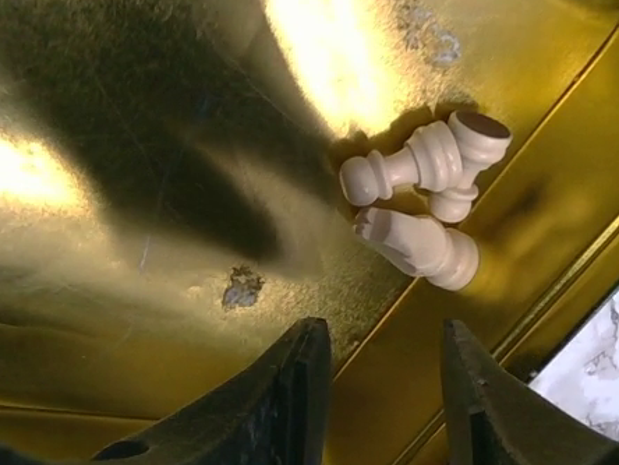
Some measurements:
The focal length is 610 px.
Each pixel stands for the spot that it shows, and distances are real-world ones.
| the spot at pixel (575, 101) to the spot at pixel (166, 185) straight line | 4 inches |
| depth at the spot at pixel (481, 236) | 7 inches |
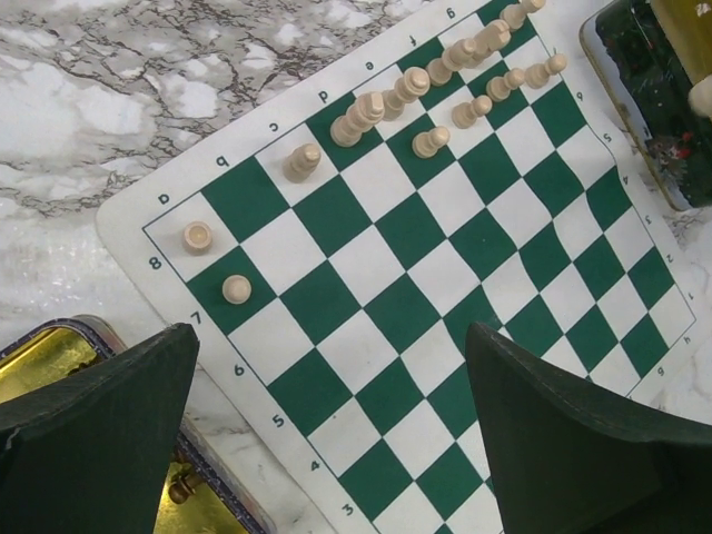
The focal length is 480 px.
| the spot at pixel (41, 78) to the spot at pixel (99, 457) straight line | 9 inches |
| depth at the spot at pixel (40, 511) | 3 inches |
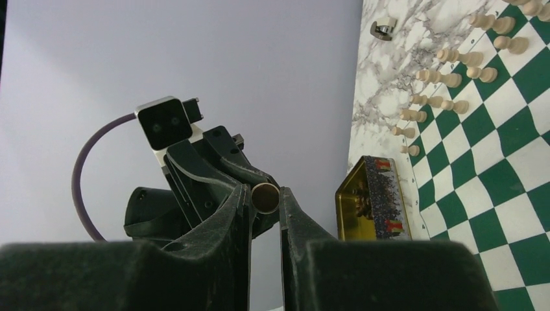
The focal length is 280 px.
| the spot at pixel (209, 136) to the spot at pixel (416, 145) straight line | 13 inches |
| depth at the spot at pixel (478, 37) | 13 inches |
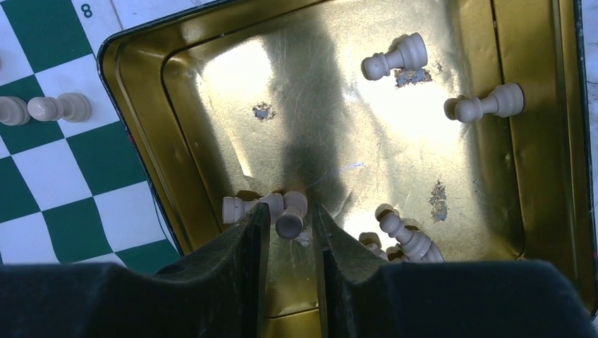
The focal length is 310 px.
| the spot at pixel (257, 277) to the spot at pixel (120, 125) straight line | 5 inches |
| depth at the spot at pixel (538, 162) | 6 inches |
